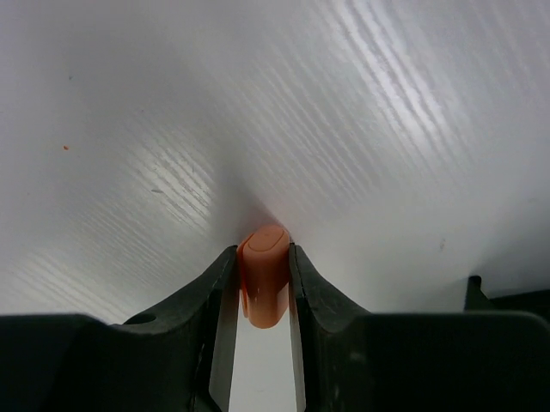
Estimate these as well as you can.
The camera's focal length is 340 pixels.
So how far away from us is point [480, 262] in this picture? Around 16.7 cm
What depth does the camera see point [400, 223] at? Around 15.5 cm
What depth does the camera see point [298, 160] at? Around 13.9 cm
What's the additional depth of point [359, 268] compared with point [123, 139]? Around 3.3 cm
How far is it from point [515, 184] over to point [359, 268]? Around 7.8 cm
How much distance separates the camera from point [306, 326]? Around 7.0 cm
